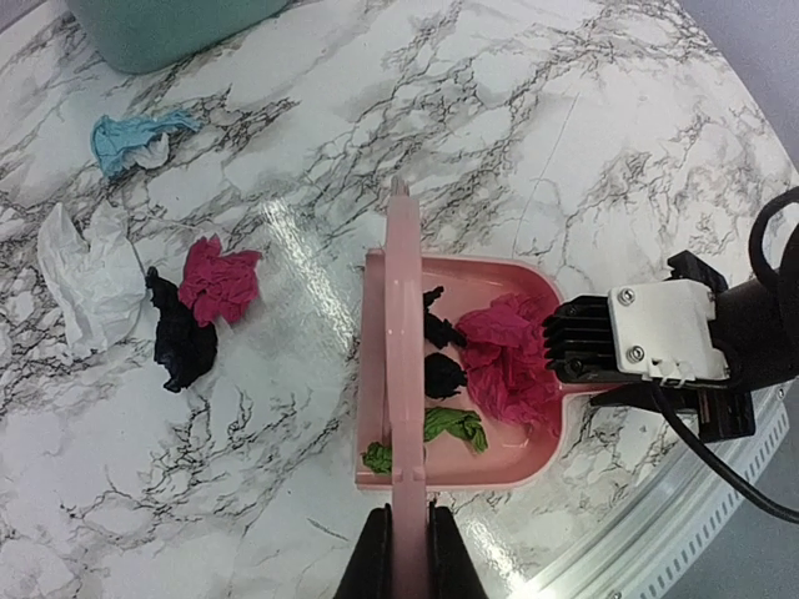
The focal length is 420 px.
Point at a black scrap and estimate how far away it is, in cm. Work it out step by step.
Location: (445, 374)
Edges: (445, 355), (445, 398)
Size in the image = 398 - 355 = 43 px
Real size: about 2.6 cm
Depth = focal length * real size / size in the image = 420 * 2.6 / 43 = 25.4 cm
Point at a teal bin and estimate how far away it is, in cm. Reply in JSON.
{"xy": [140, 36], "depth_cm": 21.5}
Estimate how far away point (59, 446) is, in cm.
21.0
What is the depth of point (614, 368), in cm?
15.6
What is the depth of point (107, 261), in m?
0.236
